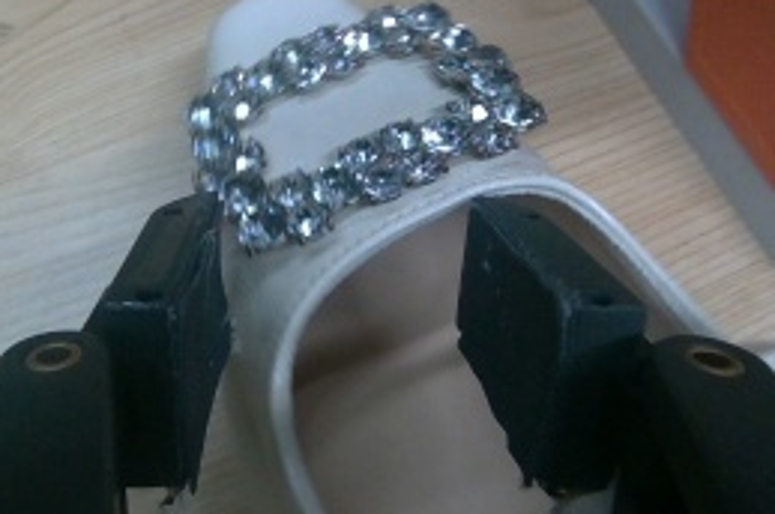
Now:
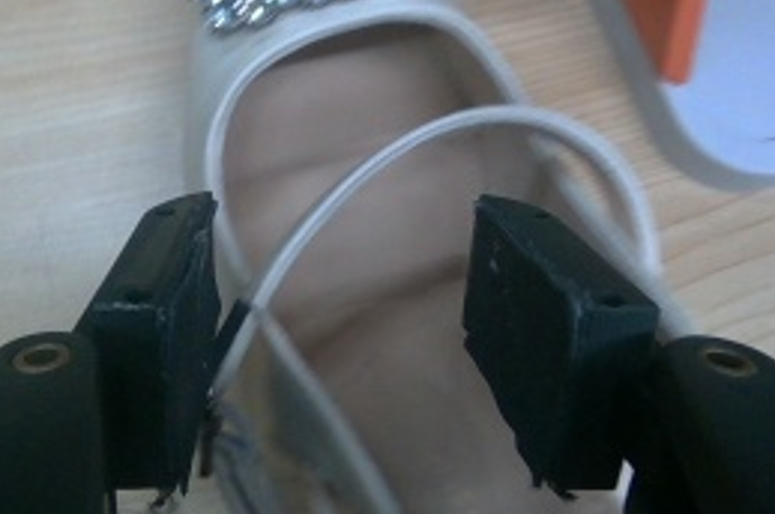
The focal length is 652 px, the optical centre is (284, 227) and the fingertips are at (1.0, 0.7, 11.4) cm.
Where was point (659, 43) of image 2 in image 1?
out of view
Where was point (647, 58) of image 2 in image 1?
[756, 169]
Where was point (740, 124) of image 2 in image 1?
out of view
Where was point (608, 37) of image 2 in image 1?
[694, 142]
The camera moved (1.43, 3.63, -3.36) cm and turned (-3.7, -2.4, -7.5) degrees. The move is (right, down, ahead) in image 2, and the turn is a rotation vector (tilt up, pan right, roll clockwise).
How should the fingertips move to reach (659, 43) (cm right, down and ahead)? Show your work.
In image 1: out of view, so can't triangulate
Estimated depth ≈ 16.1 cm
Right of the camera ≈ 9.4 cm
Down from the camera ≈ -4.6 cm
From the fingertips = (right, down, depth) − fingertips = (9.4, -4.6, 16.1) − (1.0, 0.7, 11.4) = (8.4, -5.3, 4.7) cm
Would the fingertips close on that exact spot? no
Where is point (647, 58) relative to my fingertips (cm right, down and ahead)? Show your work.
In image 1: (756, 169)
Lens distortion: small
Corrected for the turn = (756, 169) rotated by (3.7, 2.4, 7.5) degrees = (808, 190)
Parallax in x = 808 − 647 = 161 px
Pixels from centre = 808 − 284 = 524 px
Depth = (focal length × move right − pixels from centre × move ahead) ÷ parallax = (652 × 1.43 − 524 × (-3.36)) ÷ 161 = (932.36 − (-1760.64)) ÷ 161 = 2693 ÷ 161 = 16.7 cm
Right of the camera = (x − centre x) × depth ÷ focal length = (647 − 284) × 16.7 ÷ 652 = 9.3 cm
Down from the camera = (y − centre y) × depth ÷ focal length = (58 − 227) × 16.7 ÷ 652 = -4.3 cm
From the fingertips = (right, down, depth) − fingertips = (9.3, -4.3, 16.7) − (1.0, 0.7, 11.4) = (8.3, -5.0, 5.3) cm
Would the fingertips close on that exact spot? no
